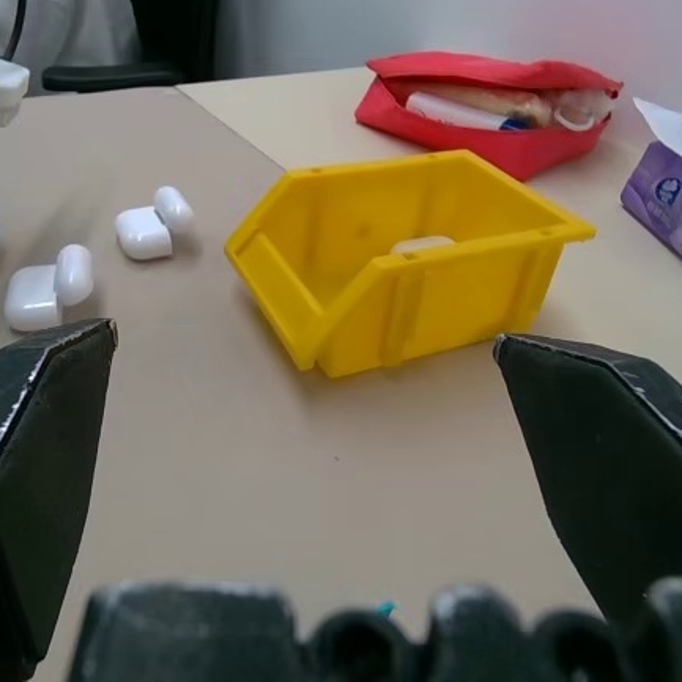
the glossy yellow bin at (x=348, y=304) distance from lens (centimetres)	28.9
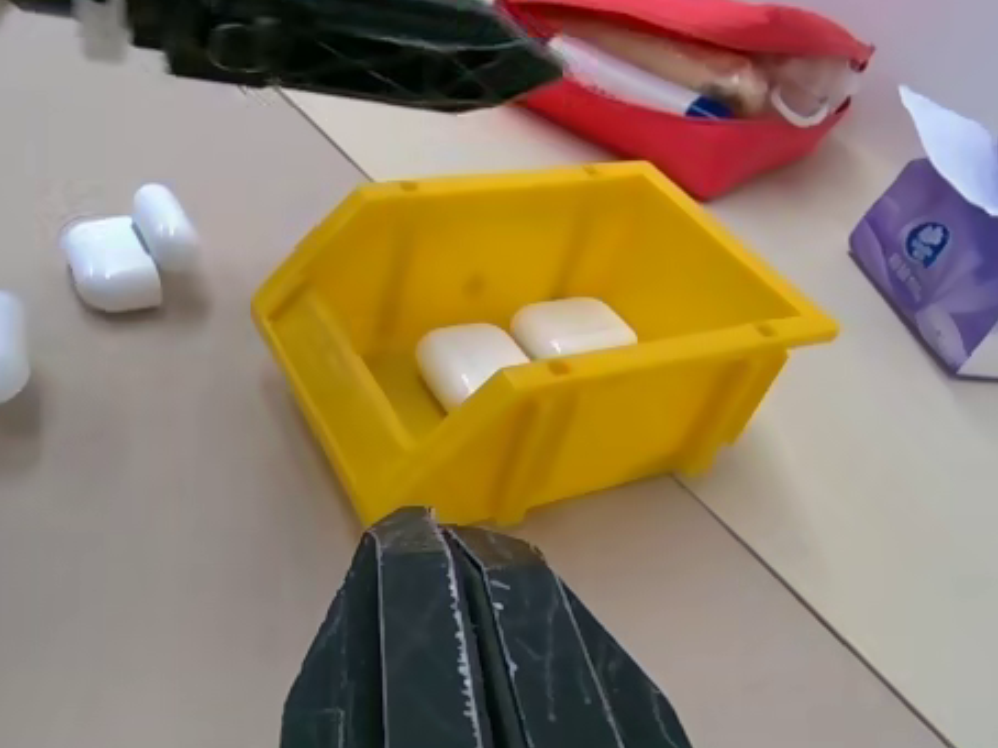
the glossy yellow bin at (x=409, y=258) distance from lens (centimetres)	32.8
